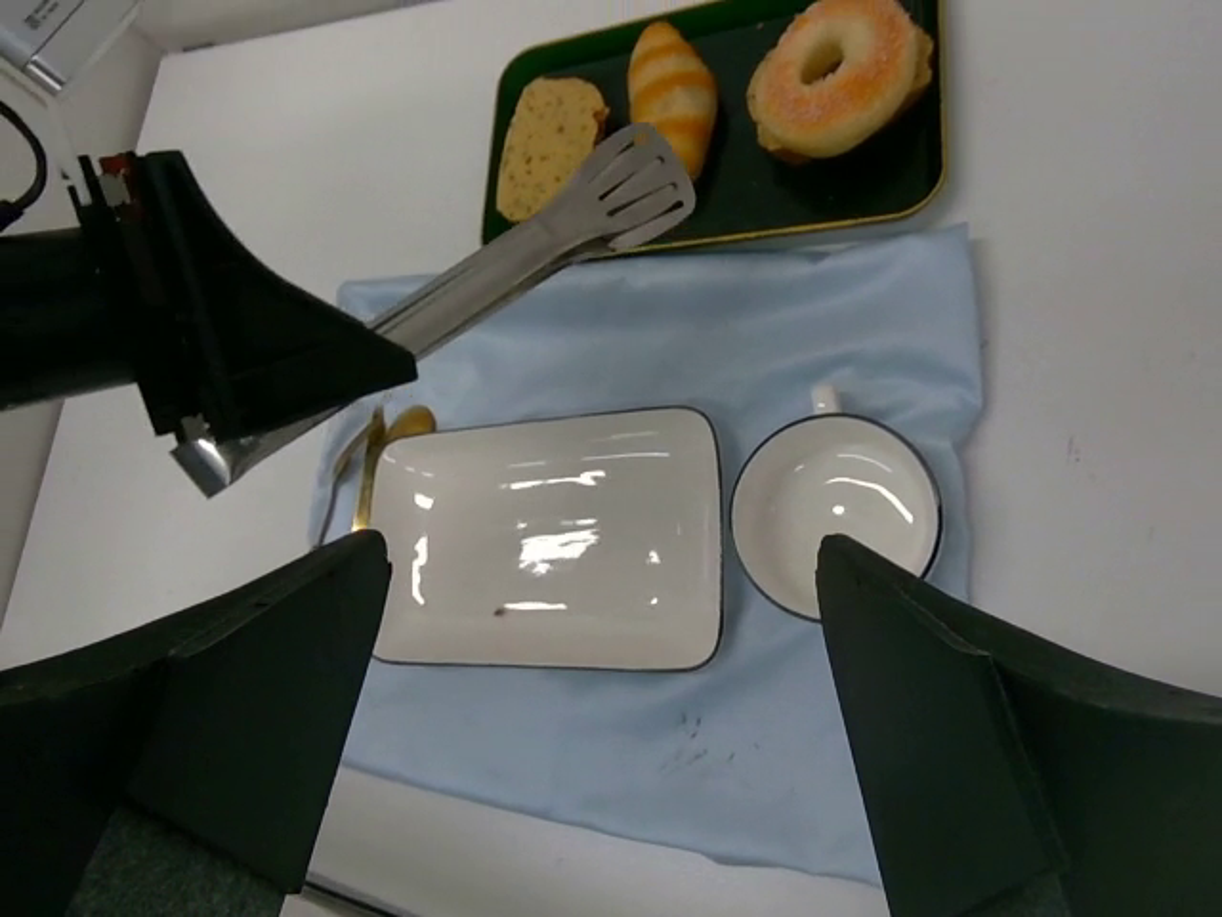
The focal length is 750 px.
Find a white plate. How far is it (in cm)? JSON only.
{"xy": [554, 543], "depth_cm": 47.7}
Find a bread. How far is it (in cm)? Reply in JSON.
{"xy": [673, 86], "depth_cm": 48.5}
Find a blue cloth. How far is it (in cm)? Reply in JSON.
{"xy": [722, 763], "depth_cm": 42.0}
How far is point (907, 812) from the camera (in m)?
0.101
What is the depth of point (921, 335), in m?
0.414
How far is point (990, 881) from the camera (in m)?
0.079
